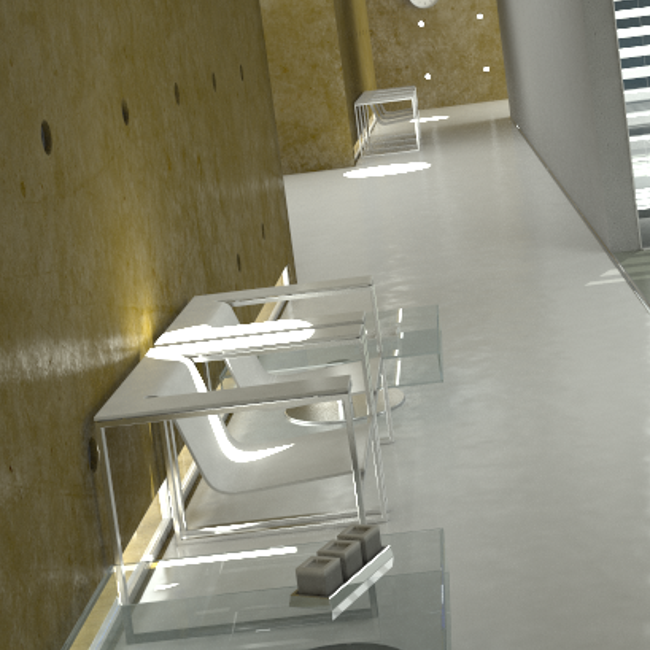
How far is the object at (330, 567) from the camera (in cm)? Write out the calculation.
Endpoints: (291, 606), (382, 540)
Physical span ≈ 27.8 cm
Apparent span = √((382 − 291)² + (606 − 540)²) = 112 px
Focal length ≈ 1410 px
Depth = focal length × physical span / apparent span = 1410 × 27.8 / 112 = 350.0 cm
